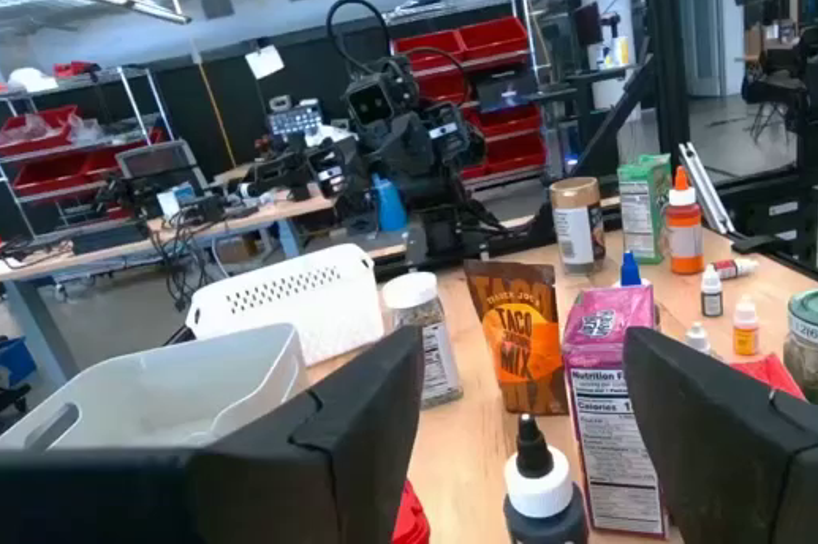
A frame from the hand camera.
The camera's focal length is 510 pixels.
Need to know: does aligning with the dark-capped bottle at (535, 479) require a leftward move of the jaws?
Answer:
no
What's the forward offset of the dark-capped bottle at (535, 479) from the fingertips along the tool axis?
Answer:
2.7 in or so.
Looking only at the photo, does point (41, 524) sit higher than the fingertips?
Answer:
No.
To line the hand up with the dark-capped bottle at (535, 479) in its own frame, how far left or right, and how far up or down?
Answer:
The gripper should go 0.5 in to the right and 3.8 in down.
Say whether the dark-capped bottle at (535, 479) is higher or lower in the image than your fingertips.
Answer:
In the image, the dark-capped bottle at (535, 479) appears lower than the fingertips.
